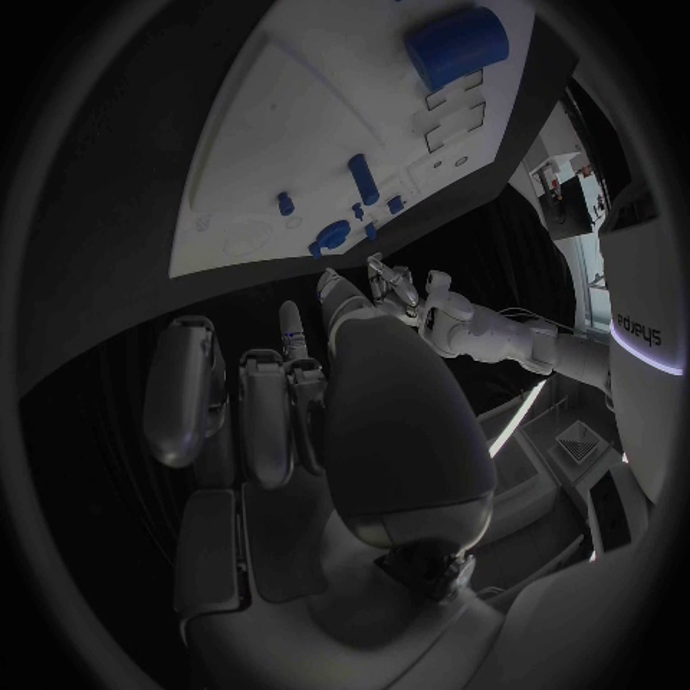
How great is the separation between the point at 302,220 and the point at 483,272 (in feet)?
4.07

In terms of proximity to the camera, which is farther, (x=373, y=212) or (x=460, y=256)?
(x=460, y=256)

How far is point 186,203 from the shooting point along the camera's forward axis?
0.11 metres

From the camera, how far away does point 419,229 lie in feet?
1.92

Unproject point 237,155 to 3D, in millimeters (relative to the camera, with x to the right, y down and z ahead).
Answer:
(-65, -95, 90)

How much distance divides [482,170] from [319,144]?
0.38 metres

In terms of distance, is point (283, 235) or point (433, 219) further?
point (433, 219)

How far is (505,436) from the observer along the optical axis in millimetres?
1305

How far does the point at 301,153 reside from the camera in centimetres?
11.6

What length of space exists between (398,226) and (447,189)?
0.543 ft

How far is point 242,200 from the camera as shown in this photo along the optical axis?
12.9 centimetres

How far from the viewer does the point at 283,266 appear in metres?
0.37

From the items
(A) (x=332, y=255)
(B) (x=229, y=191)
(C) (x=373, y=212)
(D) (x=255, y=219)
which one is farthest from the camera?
(A) (x=332, y=255)

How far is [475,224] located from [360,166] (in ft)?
4.13

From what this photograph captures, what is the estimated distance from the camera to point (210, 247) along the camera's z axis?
0.18 m

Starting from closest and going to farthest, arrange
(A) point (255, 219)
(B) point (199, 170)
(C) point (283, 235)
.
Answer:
1. (B) point (199, 170)
2. (A) point (255, 219)
3. (C) point (283, 235)

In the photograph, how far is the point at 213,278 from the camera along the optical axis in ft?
0.81

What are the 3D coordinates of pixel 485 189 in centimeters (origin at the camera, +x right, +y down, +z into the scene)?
(41.0, -35.1, 38.5)

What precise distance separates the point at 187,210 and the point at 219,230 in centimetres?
4.9

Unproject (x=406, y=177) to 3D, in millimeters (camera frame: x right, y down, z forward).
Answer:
(94, -191, 228)

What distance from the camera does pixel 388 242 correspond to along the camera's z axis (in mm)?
598

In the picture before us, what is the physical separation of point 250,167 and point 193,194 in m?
0.04
